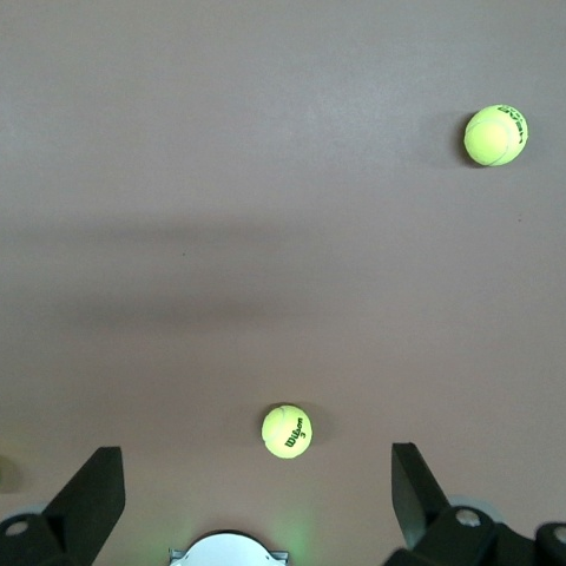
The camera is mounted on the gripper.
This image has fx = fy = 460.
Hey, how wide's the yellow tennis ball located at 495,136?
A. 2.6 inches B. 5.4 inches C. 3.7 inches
A
